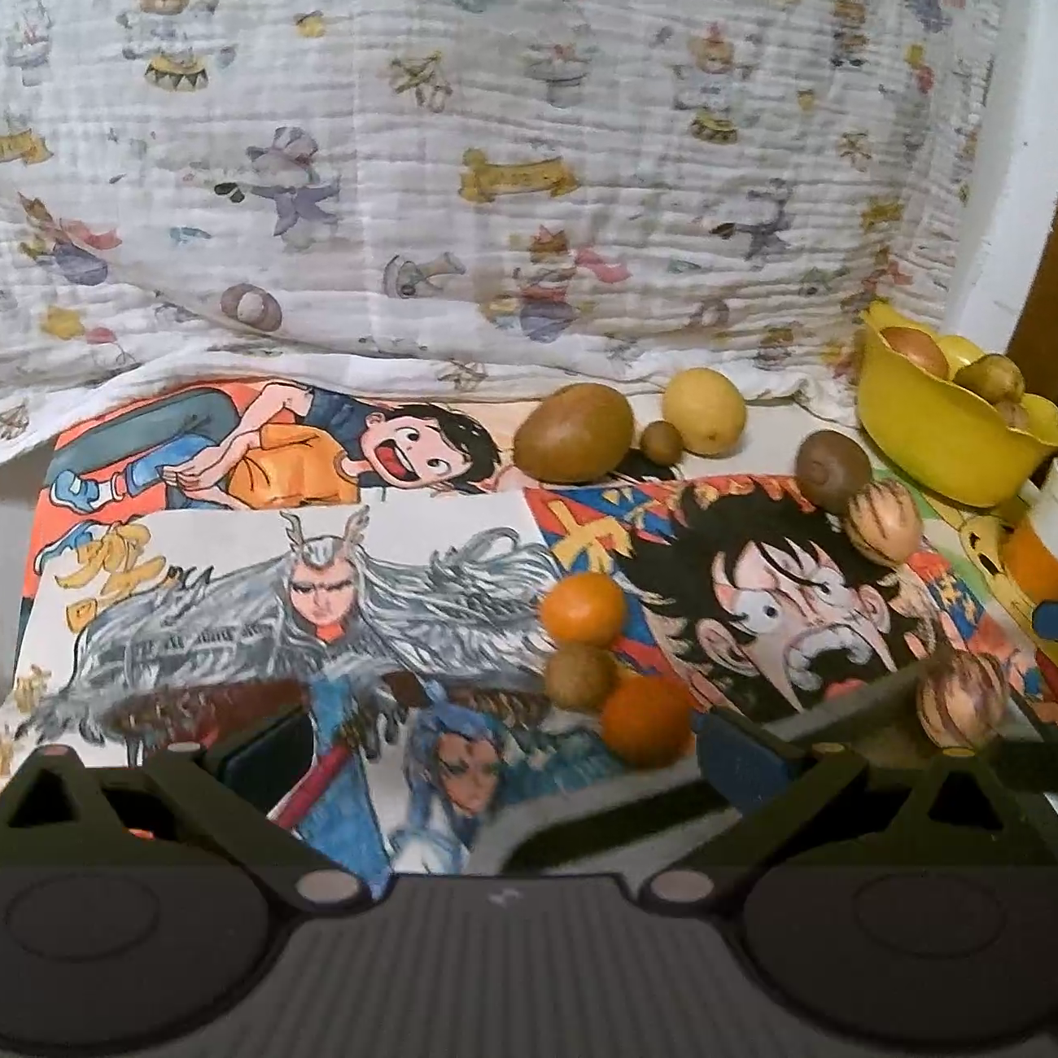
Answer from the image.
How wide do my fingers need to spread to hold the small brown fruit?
Around 2.7 cm, I'd say.

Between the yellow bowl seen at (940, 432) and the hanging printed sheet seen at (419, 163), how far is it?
Best guess: 39.1 cm.

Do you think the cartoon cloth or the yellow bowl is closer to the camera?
I'd say the cartoon cloth.

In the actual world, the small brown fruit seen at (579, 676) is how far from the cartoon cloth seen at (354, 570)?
About 11.5 cm.

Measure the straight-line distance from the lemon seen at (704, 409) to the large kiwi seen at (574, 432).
Roughly 10.3 cm.

